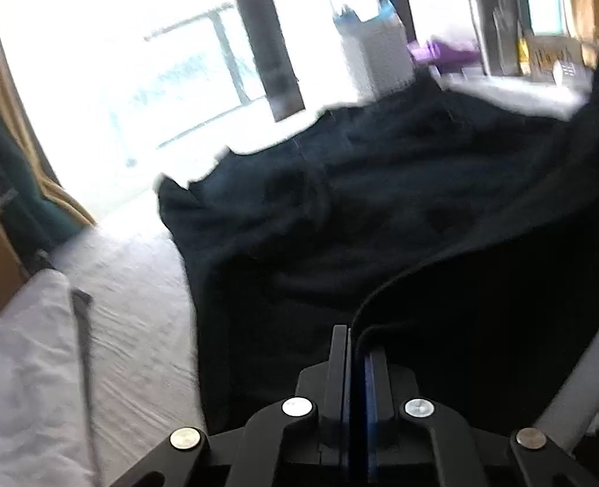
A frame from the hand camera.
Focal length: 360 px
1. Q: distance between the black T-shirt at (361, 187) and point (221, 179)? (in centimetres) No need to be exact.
About 21 centimetres apart.
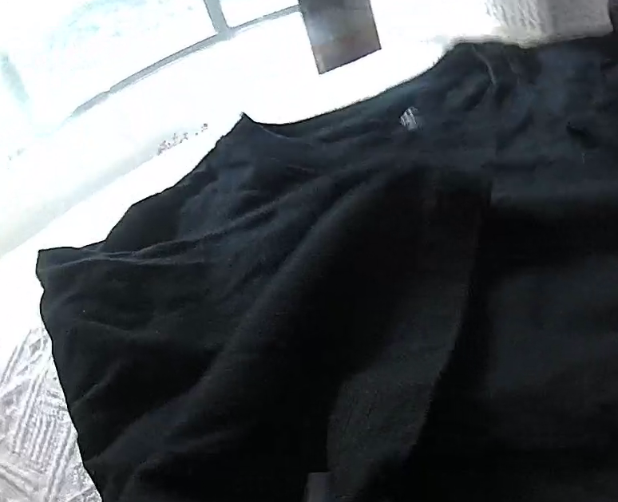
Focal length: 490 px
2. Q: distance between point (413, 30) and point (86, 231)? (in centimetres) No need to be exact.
About 40 centimetres apart.
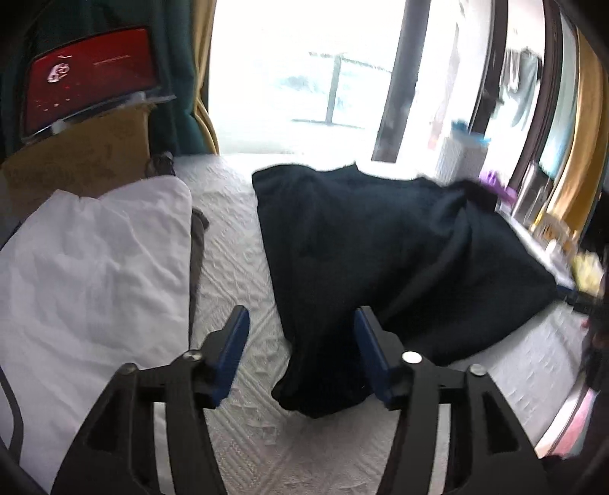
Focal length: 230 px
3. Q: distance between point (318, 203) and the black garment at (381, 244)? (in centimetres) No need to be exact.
About 9 centimetres apart.
